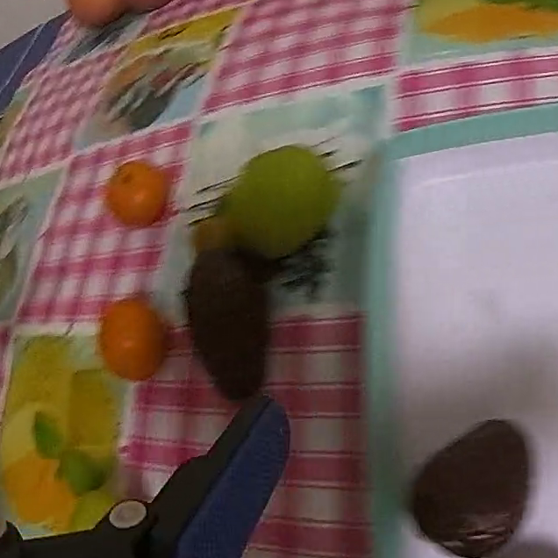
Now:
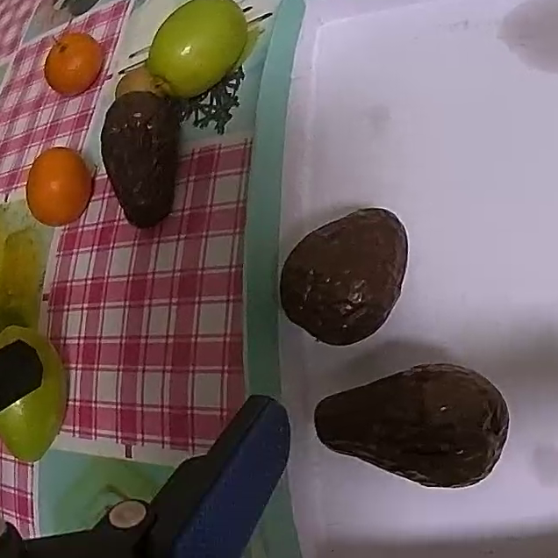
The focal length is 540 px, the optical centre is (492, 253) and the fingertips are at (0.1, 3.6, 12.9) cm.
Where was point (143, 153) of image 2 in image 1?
[231, 323]
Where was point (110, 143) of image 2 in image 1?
[195, 308]
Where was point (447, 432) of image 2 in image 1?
out of view
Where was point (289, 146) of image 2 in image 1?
[399, 336]
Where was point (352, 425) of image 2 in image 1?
out of view
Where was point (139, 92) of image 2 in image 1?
[220, 251]
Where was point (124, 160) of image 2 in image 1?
[211, 327]
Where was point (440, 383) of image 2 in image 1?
out of view
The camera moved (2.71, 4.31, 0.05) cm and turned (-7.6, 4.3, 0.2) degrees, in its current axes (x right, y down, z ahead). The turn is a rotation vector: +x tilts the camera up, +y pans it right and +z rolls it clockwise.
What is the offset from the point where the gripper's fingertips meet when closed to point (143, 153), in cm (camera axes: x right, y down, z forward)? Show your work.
Match in image 1: (231, 323)
Lens distortion: too large to triangulate
Depth by eye ≈ 17.5 cm
Right of the camera ≈ -13.6 cm
Down from the camera ≈ -3.9 cm
Offset = (right, down, depth) − fingertips = (-13.6, -3.9, 17.5) − (0.1, 3.6, 12.9) = (-13.7, -7.5, 4.6) cm
If I closed now, would that point be between the fingertips? no
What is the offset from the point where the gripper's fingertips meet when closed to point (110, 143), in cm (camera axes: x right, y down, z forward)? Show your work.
Match in image 1: (195, 308)
Lens distortion: too large to triangulate
Depth by eye ≈ 17.3 cm
Right of the camera ≈ -15.3 cm
Down from the camera ≈ -4.4 cm
Offset = (right, down, depth) − fingertips = (-15.3, -4.4, 17.3) − (0.1, 3.6, 12.9) = (-15.4, -8.0, 4.4) cm
If I closed now, would that point be between the fingertips? no
